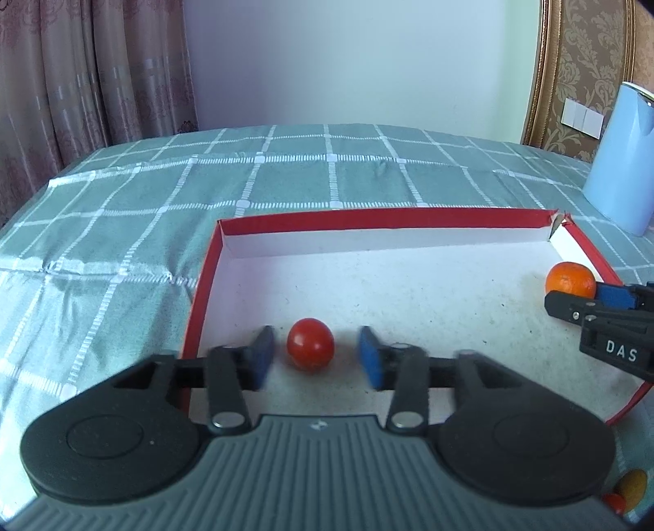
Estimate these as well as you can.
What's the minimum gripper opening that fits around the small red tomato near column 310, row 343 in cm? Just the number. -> 2.5
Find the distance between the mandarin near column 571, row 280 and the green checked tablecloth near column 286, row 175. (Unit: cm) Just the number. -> 29.9
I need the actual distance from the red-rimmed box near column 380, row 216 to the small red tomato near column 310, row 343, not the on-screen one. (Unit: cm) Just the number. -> 11.9
